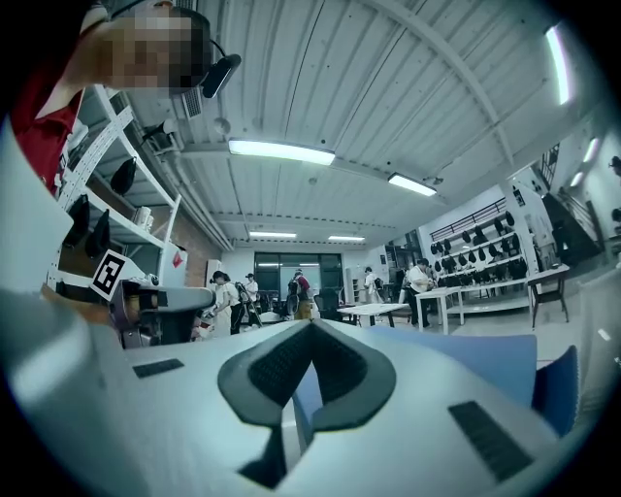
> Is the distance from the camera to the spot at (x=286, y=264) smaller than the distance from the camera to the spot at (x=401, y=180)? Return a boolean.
False
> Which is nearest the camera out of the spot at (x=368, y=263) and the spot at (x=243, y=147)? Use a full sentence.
Of the spot at (x=368, y=263) and the spot at (x=243, y=147), the camera is closer to the spot at (x=243, y=147).
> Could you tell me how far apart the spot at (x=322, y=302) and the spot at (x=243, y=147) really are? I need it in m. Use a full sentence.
The segment joining the spot at (x=322, y=302) and the spot at (x=243, y=147) has a length of 2.77m.
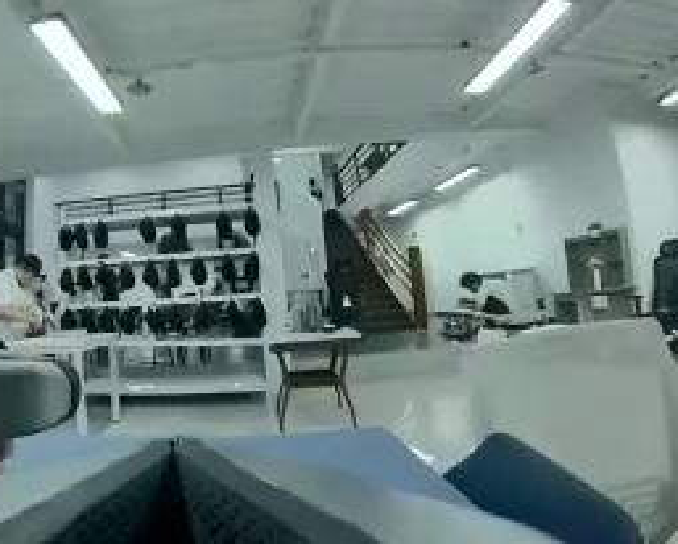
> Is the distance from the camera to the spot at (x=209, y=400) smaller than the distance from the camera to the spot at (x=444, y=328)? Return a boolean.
True
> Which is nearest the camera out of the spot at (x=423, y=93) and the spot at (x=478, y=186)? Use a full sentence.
Of the spot at (x=423, y=93) and the spot at (x=478, y=186), the camera is closer to the spot at (x=423, y=93).
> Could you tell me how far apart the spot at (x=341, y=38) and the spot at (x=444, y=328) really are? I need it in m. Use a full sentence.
The segment joining the spot at (x=341, y=38) and the spot at (x=444, y=328) has a length of 3.48m.
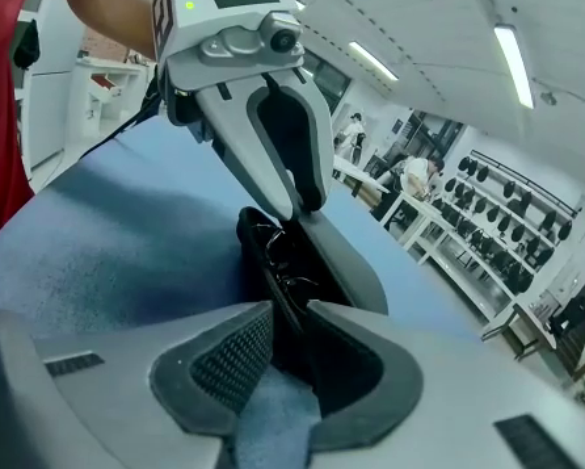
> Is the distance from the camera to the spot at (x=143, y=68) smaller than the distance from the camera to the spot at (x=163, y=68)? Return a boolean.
False
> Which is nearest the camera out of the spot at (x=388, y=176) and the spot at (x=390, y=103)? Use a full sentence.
Of the spot at (x=388, y=176) and the spot at (x=390, y=103), the camera is closer to the spot at (x=388, y=176).
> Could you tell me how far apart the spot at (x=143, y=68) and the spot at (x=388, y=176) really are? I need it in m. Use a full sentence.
The segment joining the spot at (x=143, y=68) and the spot at (x=388, y=176) has a length of 4.00m.
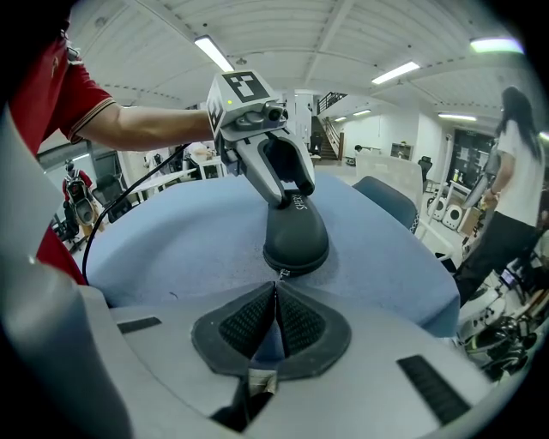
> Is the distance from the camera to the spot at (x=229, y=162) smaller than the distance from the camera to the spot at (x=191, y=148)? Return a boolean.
True
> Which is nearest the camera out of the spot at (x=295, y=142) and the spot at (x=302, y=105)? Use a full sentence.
Of the spot at (x=295, y=142) and the spot at (x=302, y=105), the camera is closer to the spot at (x=295, y=142).
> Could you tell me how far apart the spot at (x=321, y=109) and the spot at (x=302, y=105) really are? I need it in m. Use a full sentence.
The segment joining the spot at (x=321, y=109) and the spot at (x=302, y=105) has a length of 0.94m.
